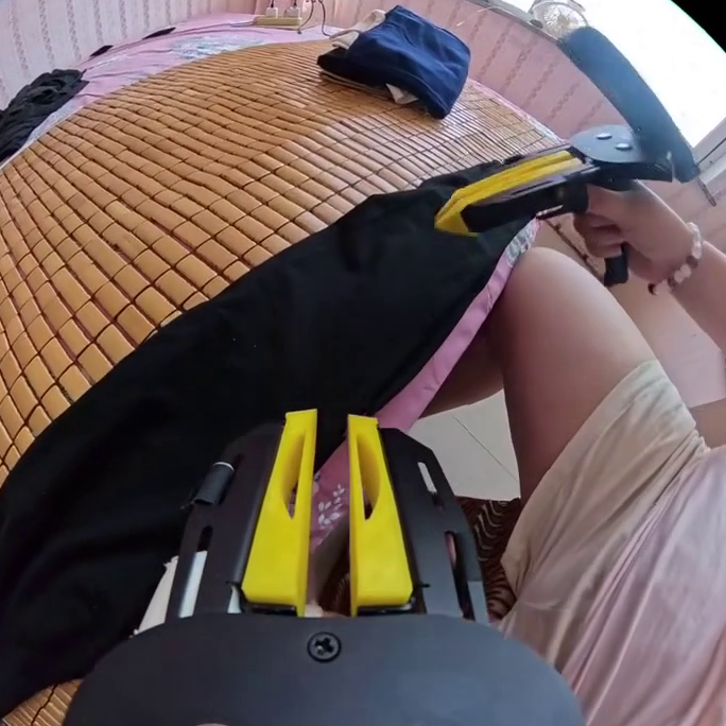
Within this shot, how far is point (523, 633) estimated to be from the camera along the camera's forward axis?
0.499 feet

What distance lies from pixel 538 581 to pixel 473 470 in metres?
0.735

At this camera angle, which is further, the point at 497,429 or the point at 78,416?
the point at 497,429

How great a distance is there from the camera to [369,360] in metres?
0.271

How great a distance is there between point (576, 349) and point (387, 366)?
0.722 ft

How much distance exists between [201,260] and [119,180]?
23.3 cm

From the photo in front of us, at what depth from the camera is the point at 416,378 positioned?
307mm

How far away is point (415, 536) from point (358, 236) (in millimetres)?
311

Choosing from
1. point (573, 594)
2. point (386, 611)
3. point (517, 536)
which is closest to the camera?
point (386, 611)

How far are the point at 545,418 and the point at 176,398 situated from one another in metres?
0.367

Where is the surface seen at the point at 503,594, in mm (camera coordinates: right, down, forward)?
(157, 236, 235)

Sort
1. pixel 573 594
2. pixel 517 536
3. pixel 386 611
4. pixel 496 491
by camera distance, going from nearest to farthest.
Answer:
pixel 386 611, pixel 573 594, pixel 517 536, pixel 496 491

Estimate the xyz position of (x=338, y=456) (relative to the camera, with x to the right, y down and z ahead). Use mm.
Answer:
(-21, 80, 245)

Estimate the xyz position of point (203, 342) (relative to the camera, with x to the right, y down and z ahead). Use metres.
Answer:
(-0.131, -0.021, 0.226)

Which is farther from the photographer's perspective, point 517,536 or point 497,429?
point 497,429

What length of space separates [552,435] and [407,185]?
0.373 metres

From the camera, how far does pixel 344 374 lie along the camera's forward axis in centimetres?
25.8

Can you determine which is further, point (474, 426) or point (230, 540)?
point (474, 426)

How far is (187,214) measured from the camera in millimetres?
285

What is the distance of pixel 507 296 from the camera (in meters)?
0.411

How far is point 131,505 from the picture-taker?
166mm

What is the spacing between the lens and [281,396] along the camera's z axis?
9.22 inches

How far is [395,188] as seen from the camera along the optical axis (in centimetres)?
38.3
